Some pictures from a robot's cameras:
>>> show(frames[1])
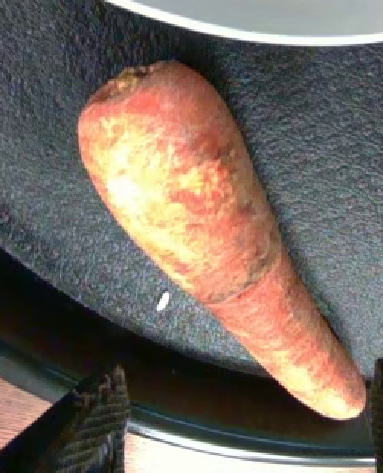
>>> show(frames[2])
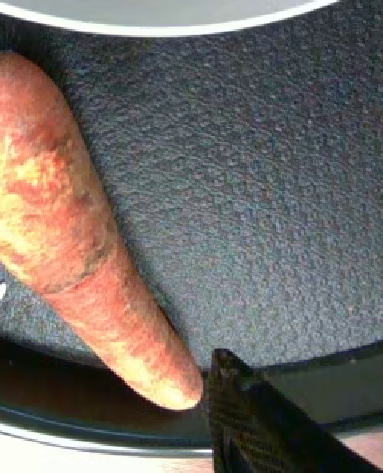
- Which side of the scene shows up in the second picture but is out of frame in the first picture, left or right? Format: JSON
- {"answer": "right"}
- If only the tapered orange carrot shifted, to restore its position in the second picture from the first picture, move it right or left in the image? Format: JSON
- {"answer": "left"}
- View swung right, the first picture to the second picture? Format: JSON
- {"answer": "yes"}
